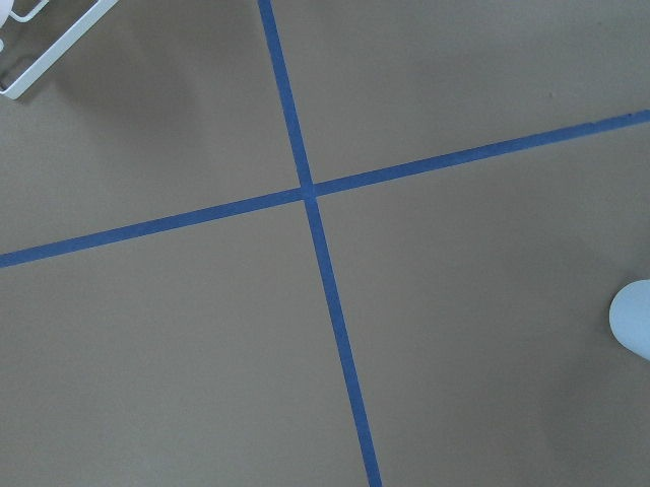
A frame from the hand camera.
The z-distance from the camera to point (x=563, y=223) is 37.4 cm.
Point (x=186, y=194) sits 36.5 cm from the camera.
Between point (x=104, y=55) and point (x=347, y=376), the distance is 31.3 cm.
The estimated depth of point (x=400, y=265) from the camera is 37.0 cm.
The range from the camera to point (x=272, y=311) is 36.7 cm.
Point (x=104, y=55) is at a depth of 36.4 cm.
